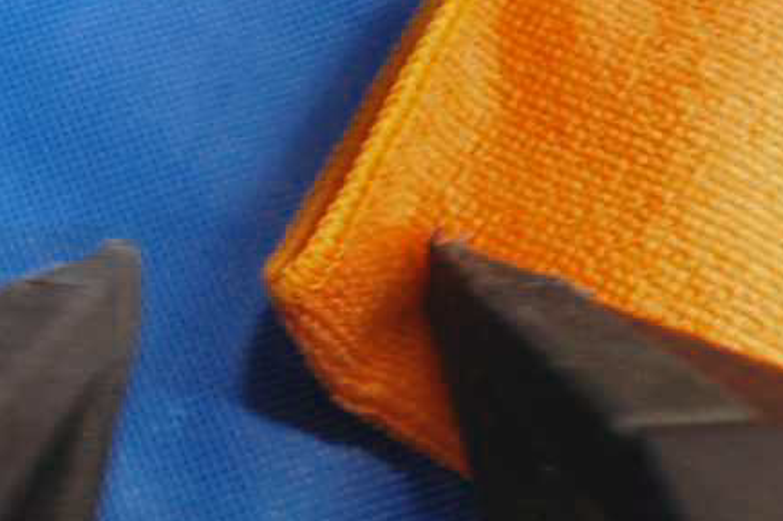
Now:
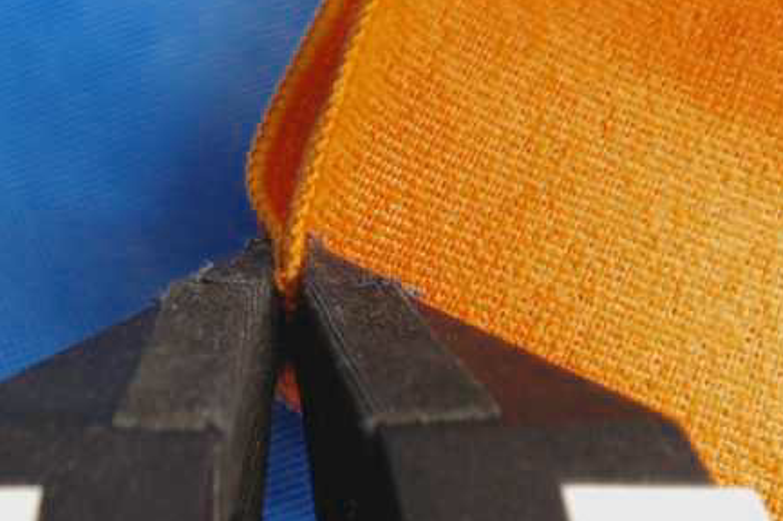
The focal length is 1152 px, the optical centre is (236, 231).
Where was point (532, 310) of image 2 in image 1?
hidden
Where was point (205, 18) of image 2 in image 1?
out of view
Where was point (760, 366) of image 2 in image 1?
hidden
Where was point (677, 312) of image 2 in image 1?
hidden
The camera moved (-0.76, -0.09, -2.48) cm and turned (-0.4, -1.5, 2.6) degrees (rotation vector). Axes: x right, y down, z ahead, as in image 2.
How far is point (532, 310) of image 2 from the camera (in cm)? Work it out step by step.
In image 1: hidden, so can't triangulate
Depth by eye ~ 17.5 cm
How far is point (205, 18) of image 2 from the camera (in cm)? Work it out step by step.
In image 1: out of view, so can't triangulate
Depth by eye ~ 19.8 cm
